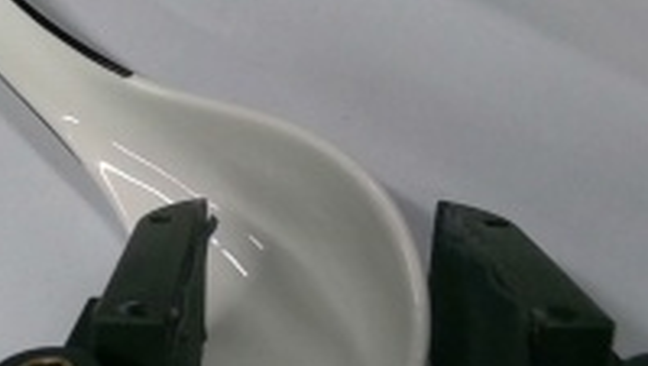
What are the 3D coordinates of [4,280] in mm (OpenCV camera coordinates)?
(-54, 16, 114)

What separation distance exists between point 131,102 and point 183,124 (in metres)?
0.01

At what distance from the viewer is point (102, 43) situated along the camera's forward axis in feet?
0.45

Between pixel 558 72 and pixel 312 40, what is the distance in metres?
0.04

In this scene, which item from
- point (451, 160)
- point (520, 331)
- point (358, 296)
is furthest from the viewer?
point (451, 160)

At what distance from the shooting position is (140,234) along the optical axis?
0.08 meters

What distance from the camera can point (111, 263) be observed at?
113 millimetres

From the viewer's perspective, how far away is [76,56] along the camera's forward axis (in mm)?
131

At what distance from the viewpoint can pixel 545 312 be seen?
0.07 metres

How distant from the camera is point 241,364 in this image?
0.09 meters

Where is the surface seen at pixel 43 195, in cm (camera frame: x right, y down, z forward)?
(-5.0, 0.2, 12.1)

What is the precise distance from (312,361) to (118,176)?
1.67 inches

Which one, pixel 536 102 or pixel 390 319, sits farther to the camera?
pixel 536 102

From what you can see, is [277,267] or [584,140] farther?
[584,140]

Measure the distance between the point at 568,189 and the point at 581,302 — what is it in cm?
5.0

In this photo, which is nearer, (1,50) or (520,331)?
(520,331)

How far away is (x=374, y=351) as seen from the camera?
0.09 metres

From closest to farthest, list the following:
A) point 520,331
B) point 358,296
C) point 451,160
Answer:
point 520,331 < point 358,296 < point 451,160

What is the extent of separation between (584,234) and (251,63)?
65 millimetres

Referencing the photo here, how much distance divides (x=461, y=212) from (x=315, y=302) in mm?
22

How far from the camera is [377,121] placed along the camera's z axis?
0.413 feet

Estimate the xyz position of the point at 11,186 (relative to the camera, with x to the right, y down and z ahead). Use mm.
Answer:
(-56, 1, 122)

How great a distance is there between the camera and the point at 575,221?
0.384ft
